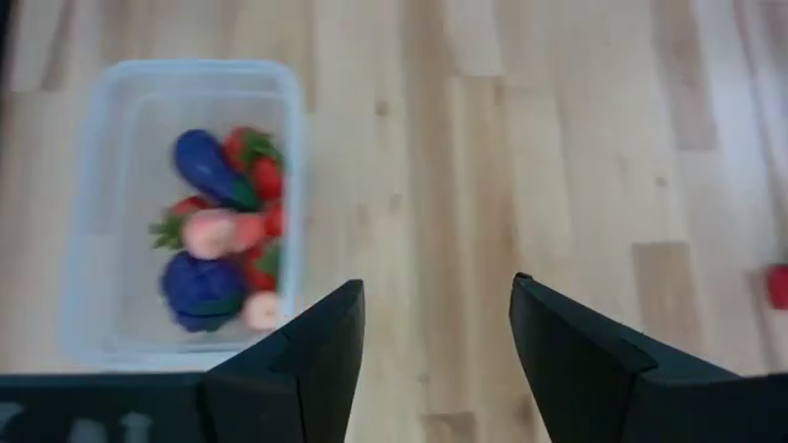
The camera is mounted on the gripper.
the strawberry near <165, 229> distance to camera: 268 mm
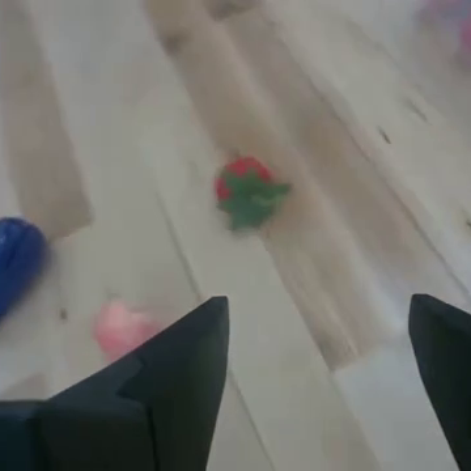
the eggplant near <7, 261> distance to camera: 237 mm
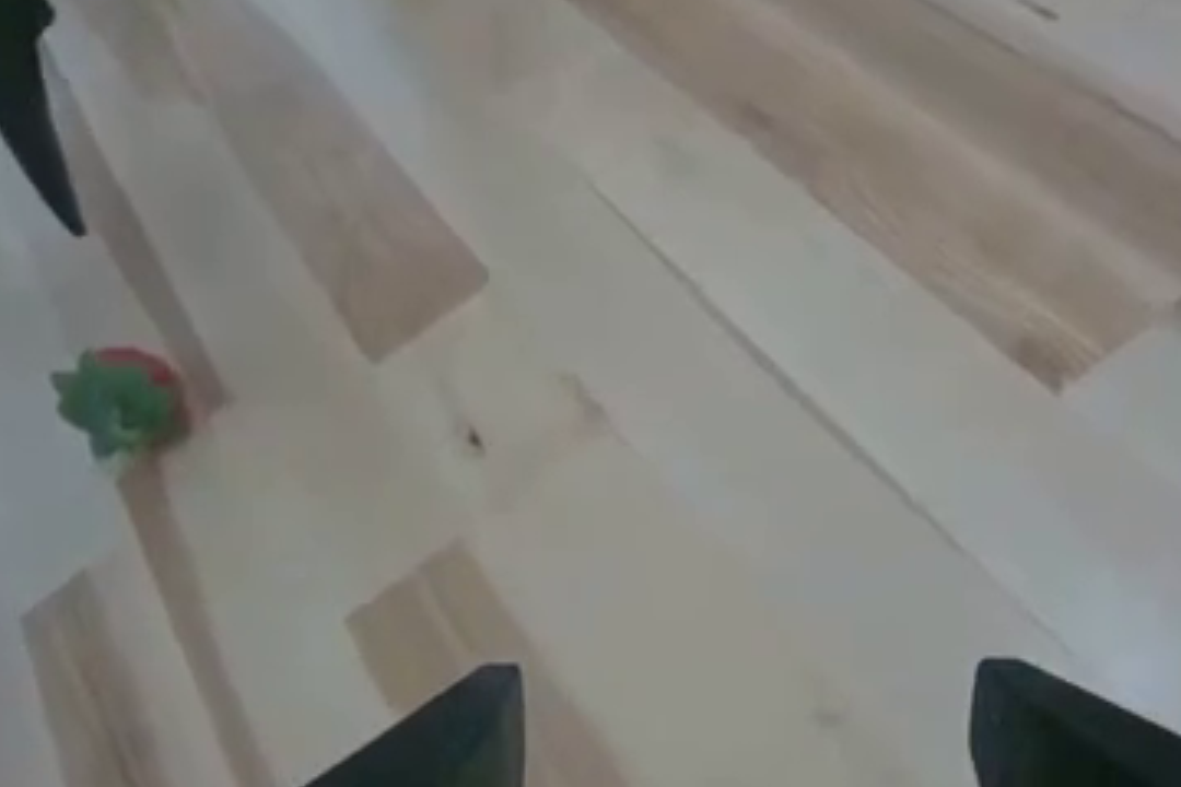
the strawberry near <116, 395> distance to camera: 321 mm
